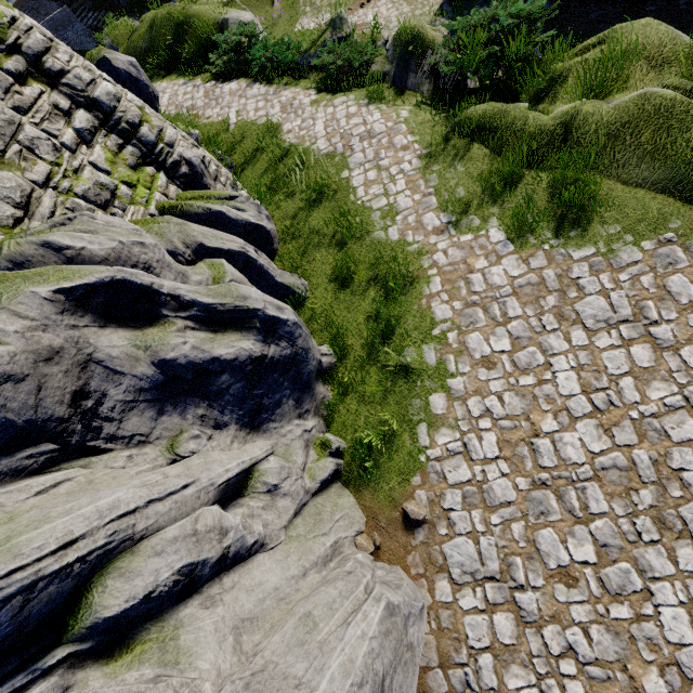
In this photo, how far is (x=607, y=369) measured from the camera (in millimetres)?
4758

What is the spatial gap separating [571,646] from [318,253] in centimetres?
715

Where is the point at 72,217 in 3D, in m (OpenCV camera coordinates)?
(-3.36, -1.58, 4.24)

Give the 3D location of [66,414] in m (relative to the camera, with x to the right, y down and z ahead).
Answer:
(-2.45, 0.59, 3.04)

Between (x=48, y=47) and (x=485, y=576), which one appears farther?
(x=48, y=47)

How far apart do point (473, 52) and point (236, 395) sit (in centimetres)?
922

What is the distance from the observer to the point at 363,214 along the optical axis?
7.45 meters

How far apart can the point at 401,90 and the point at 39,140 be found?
8.61 m

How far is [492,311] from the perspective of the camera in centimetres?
553

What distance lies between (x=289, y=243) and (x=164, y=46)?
13945 mm

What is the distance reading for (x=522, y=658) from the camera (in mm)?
4113

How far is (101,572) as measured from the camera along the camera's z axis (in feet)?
8.66

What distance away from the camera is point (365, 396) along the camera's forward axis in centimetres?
552

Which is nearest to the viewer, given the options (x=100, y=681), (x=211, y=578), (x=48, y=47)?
(x=100, y=681)

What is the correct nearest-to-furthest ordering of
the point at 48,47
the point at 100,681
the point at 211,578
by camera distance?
the point at 100,681, the point at 211,578, the point at 48,47

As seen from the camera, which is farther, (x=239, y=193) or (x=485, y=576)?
(x=239, y=193)

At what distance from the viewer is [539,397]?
489cm

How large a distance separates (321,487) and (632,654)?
13.0 ft

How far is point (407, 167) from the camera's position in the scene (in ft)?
25.0

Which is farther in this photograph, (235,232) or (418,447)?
(235,232)

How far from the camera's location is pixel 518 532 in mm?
4465

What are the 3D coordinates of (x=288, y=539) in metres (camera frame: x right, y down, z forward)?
(-0.70, 2.33, 4.18)

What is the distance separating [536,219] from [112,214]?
23.3 ft
